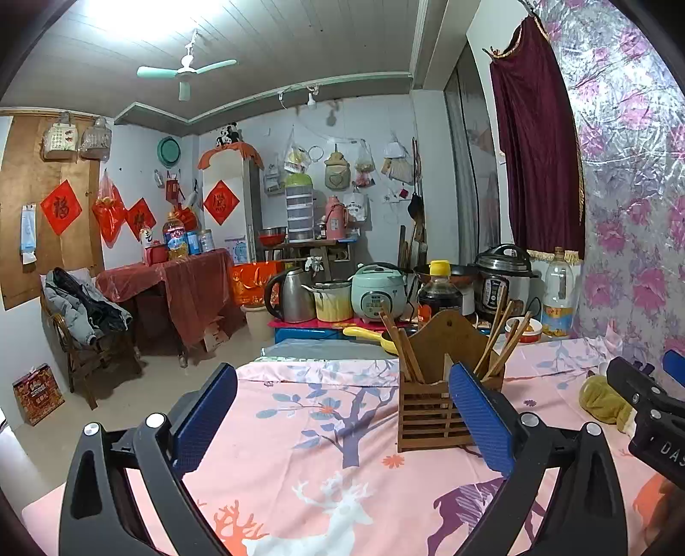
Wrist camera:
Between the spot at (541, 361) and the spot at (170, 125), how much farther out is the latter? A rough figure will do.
1443 mm
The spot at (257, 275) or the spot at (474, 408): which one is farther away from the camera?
The spot at (257, 275)
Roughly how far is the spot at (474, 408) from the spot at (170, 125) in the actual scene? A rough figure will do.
3240 mm
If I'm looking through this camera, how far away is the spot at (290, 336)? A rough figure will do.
1048 mm
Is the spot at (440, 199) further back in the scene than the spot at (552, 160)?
Yep
